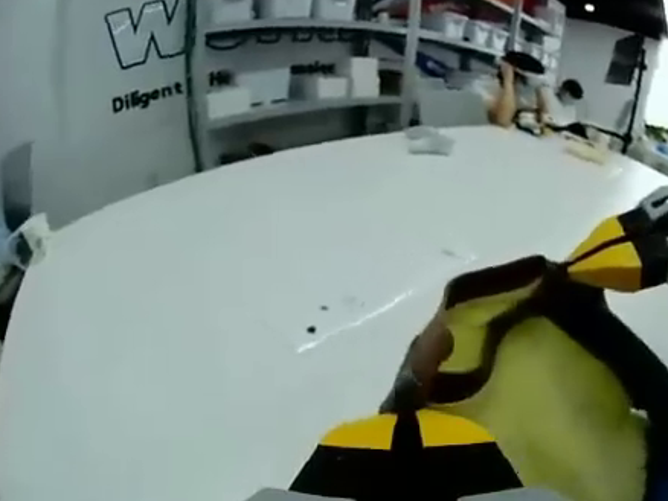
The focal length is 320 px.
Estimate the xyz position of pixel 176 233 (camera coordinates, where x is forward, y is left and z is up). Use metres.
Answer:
(0.510, 0.274, 0.031)

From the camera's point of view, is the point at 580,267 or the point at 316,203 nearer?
the point at 580,267

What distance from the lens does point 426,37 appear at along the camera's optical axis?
2.06 meters

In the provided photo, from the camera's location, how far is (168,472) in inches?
7.69

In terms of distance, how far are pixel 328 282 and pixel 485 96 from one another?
1408 mm

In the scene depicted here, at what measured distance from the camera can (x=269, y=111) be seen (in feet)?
5.88

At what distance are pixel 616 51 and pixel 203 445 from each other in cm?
255.7

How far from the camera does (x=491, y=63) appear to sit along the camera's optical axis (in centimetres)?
317.3

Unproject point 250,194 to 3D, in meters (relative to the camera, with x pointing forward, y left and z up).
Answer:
(0.624, 0.167, 0.111)

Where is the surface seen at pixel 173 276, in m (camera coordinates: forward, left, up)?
(0.413, 0.227, -0.032)

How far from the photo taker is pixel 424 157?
31.51 inches

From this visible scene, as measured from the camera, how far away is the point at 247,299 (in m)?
0.37

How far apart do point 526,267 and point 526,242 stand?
13.90 inches

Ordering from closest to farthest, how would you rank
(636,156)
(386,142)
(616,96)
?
1. (386,142)
2. (636,156)
3. (616,96)

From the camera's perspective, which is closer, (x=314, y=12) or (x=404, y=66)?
(x=314, y=12)

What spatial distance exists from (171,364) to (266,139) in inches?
90.24

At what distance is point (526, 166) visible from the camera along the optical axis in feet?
2.60

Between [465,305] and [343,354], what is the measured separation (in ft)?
0.52

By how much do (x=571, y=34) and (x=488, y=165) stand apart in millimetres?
5262

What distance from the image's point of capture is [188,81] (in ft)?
6.24

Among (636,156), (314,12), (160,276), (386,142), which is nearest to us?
(160,276)

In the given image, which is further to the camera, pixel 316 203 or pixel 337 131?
pixel 337 131

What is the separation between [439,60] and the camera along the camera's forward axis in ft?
9.50
